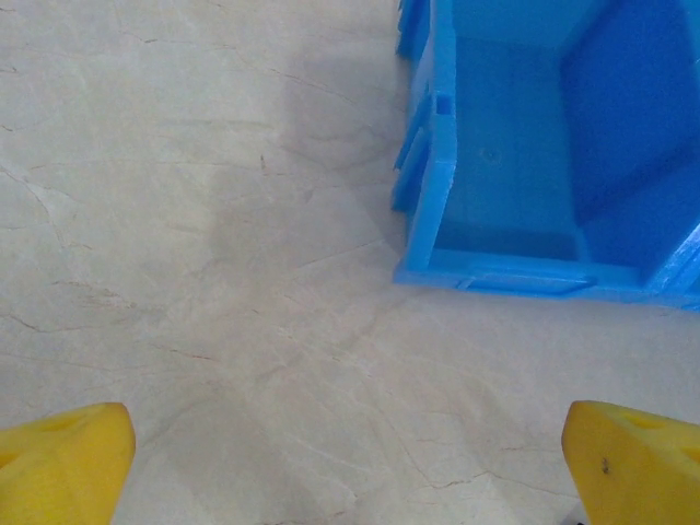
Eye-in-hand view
### Can you tell how far point (259, 475) is from the camera? Use cm.
24.9

### quick q: point (349, 450) under 30 cm from the cam?
yep

### is point (502, 339) closer than 70 cm to the camera
yep

### What's farther from the viewpoint: point (441, 330) or point (237, 491)?
point (441, 330)

### Camera-to-point (212, 275) range? Use cm.
28.1

### Point (570, 334) closer than 12 cm to the lens?
nope

### What is the true 3D distance from point (349, 450) to point (570, 334)? Use cm.
16.8

